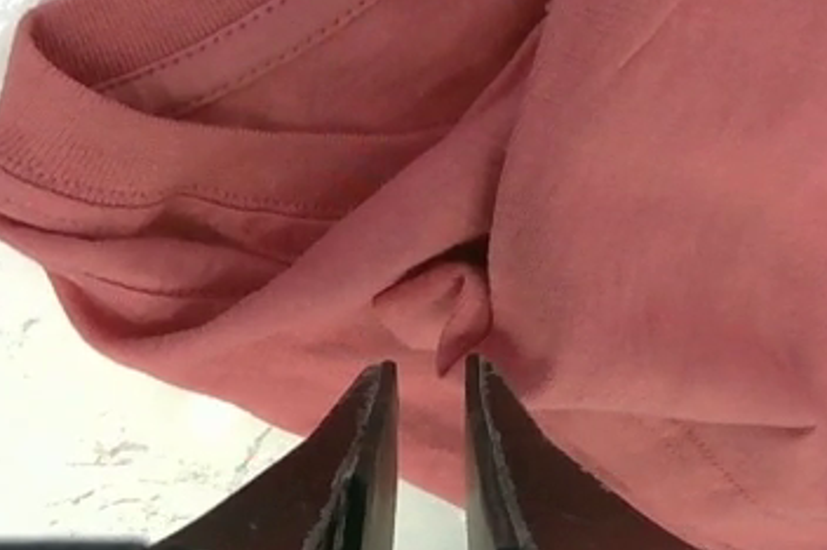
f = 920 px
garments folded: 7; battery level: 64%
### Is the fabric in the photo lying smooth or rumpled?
Rumpled, with folds

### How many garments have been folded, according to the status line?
7 garments

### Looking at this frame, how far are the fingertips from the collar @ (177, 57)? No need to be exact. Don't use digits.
seven centimetres

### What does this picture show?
A gripper with two dark fingers is positioned over a crumpled reddish garment lying on a white, marked surface.

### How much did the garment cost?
Can't tell from the photo

